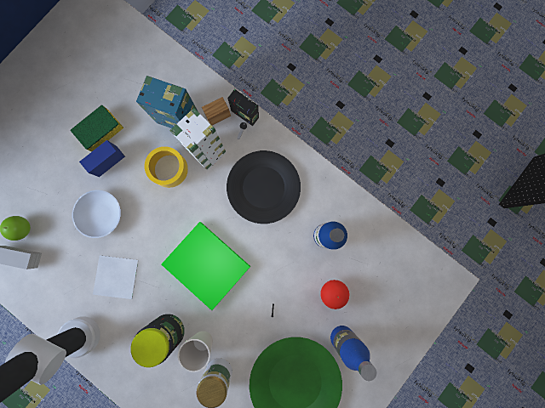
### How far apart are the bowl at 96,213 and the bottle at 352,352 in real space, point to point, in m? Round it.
0.70m

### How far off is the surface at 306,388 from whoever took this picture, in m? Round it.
0.86m

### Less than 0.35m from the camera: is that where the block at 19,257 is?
no

